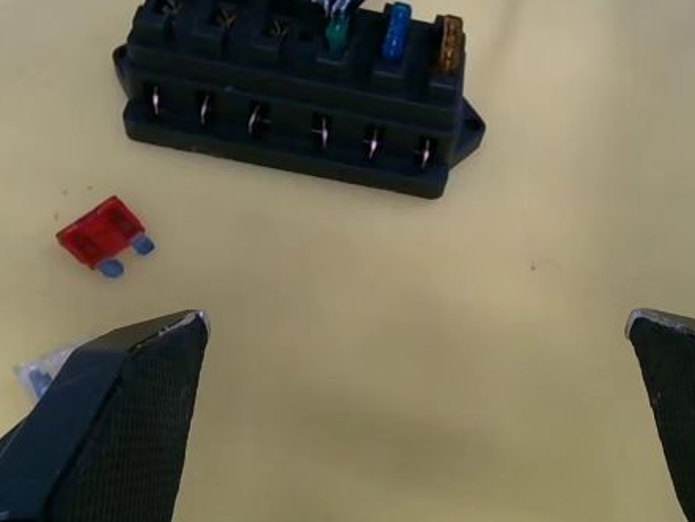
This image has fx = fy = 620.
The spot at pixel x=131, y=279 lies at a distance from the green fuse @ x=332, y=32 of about 3 inches.
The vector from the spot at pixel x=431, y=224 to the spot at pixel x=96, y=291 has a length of 4 inches.
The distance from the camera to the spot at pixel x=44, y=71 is 8 inches.
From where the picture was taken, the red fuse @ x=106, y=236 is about 7 inches away.
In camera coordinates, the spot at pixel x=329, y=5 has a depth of 7 inches.
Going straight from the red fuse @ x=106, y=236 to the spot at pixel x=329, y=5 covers 3 inches.
